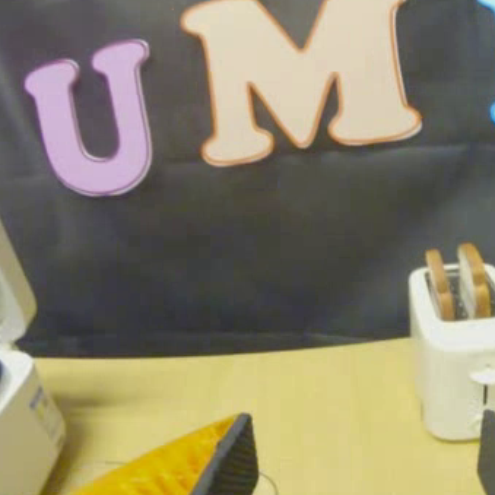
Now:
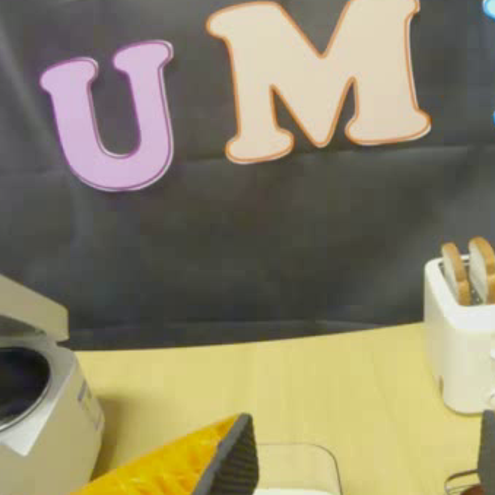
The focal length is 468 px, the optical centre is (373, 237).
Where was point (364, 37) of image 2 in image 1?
[346, 29]
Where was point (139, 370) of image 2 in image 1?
[109, 380]
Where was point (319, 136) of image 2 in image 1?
[300, 136]
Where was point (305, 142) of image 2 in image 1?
[286, 142]
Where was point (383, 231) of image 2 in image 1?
[371, 238]
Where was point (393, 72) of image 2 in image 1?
[379, 65]
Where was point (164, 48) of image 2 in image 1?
[140, 47]
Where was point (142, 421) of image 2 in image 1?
[104, 435]
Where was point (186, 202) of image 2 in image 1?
[165, 207]
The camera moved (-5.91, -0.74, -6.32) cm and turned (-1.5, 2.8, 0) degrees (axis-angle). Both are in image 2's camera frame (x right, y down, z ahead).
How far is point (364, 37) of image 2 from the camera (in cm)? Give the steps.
Match in image 1: (346, 29)
Lens distortion: too large to triangulate
Depth by eye ≈ 73.9 cm
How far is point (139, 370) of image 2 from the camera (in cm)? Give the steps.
Match in image 1: (109, 380)
Lens distortion: too large to triangulate
Depth by eye ≈ 70.2 cm
